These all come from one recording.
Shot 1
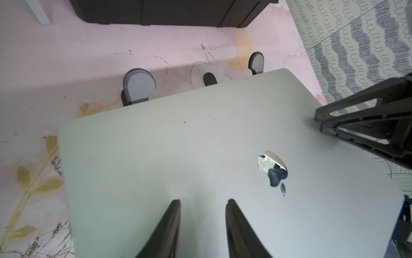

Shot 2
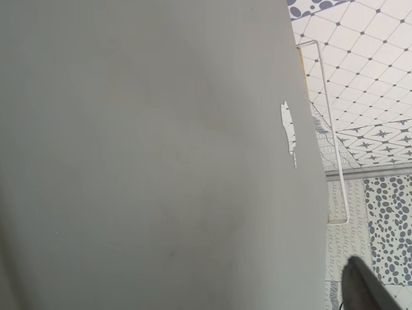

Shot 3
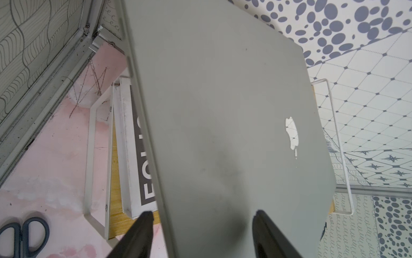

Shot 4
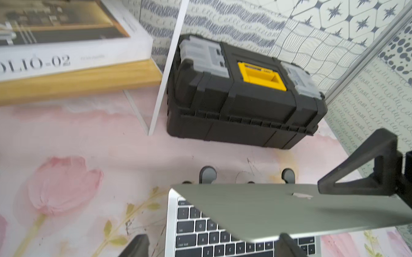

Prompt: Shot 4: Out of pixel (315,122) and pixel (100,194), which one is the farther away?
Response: Pixel (315,122)

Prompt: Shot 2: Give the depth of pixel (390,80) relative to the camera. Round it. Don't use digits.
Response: Forty-seven centimetres

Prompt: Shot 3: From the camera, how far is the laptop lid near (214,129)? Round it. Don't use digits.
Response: Ten centimetres

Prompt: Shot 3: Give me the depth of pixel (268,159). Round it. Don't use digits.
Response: Fourteen centimetres

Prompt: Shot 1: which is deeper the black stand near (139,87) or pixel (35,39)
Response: Pixel (35,39)

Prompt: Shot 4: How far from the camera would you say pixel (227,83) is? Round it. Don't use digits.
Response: Forty-three centimetres

